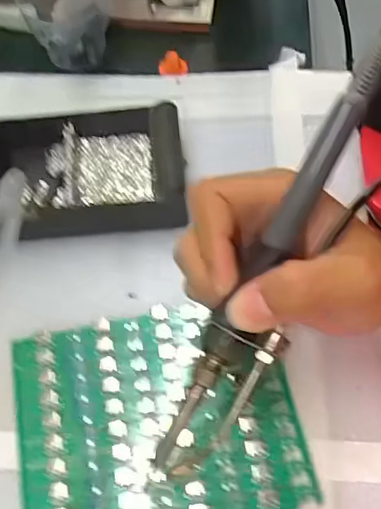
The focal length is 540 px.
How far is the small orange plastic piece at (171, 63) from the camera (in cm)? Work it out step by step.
Opposite edges: (158, 67), (188, 67)
Real size ~ 2.2 cm
Apparent size = 188 - 158 = 30 px
Depth = focal length * real size / apparent size = 540 * 2.2 / 30 = 39.6 cm
